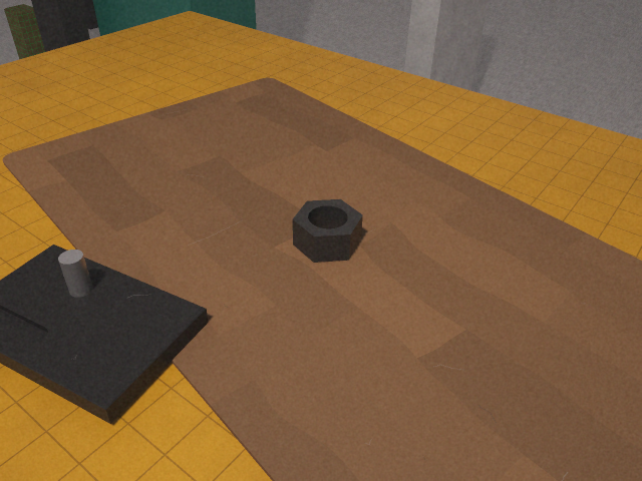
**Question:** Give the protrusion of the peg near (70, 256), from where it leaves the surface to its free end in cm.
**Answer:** 2.3

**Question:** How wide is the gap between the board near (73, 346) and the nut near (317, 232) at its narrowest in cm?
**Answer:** 7.7

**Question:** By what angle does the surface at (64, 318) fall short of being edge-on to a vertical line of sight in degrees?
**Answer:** 90

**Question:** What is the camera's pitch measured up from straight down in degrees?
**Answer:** 52

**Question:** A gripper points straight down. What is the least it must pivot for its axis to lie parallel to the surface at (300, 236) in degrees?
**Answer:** 0

